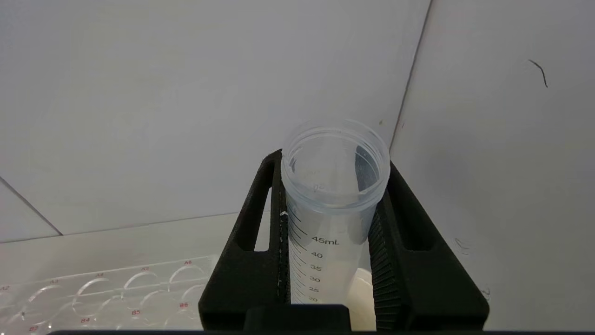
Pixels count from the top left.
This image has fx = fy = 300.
In terms of distance from the camera, by what margin does the point at (243, 84) exceed the point at (344, 274)? Measure in cm. A rough figure will do. Tell me briefly. Just about 10 cm.
In terms of distance from the camera, by what margin does the point at (502, 286) exceed the point at (420, 221)? Measure in cm. A rough figure will do. Tell me briefly. Just about 8 cm.
In terms of distance from the camera, by what margin does the point at (306, 117) exceed the point at (362, 150)? Measure in cm. A rough figure will do. Tell me briefly. Just about 15 cm.
From the camera's point of view, is the point at (558, 87) more than 10 cm away? Answer yes or no. Yes
Compute the norm of the vector from the point at (362, 150) to the point at (420, 221). Measure in cm. A rough figure will do. Tell me briefly. It comes to 5 cm.
